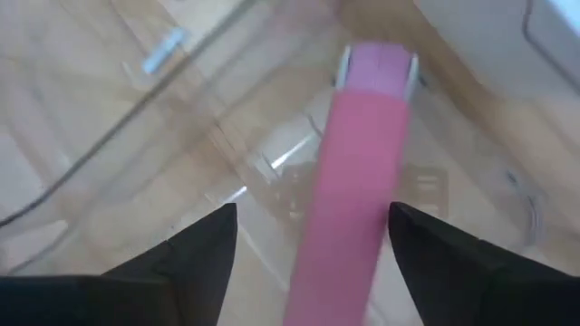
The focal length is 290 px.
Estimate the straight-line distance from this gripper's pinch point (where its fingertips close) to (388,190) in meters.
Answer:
0.029

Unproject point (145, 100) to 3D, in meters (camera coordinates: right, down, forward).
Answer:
(-0.100, -0.046, 0.208)

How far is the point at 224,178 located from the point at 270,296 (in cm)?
8.4

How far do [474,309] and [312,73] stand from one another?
14.9 centimetres

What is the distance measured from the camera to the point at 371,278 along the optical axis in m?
0.107

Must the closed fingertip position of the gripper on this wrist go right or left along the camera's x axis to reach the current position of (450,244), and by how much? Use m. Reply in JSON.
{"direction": "right", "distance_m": 0.030}

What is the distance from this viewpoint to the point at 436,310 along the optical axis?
0.257 feet

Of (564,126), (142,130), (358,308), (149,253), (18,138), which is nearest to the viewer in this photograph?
(149,253)

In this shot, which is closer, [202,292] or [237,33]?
[202,292]

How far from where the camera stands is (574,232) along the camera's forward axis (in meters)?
0.155

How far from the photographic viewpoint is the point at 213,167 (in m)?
0.199

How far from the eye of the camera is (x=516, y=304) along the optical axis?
0.054 meters

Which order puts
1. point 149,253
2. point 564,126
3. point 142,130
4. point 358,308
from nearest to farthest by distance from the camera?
point 149,253
point 358,308
point 564,126
point 142,130

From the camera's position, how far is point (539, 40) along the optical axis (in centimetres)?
10.2

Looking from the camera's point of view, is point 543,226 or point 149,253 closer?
point 149,253

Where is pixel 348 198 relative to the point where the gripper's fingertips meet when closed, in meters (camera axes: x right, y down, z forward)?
(0.013, -0.006, 0.003)

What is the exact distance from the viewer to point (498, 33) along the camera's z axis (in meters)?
0.122

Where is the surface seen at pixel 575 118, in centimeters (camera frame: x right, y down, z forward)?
(15.2, -2.5, 15.3)

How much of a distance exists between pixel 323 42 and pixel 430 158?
0.094 m

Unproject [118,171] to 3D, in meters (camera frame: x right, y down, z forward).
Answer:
(-0.125, 0.005, 0.217)

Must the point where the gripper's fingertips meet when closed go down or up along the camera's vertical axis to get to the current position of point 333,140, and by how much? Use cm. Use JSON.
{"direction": "up", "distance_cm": 2.8}

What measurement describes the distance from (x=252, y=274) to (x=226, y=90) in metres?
0.125

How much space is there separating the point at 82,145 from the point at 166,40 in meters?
0.104

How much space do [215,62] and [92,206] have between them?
0.476ft

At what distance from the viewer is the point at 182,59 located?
0.656 ft

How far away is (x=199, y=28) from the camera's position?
196mm
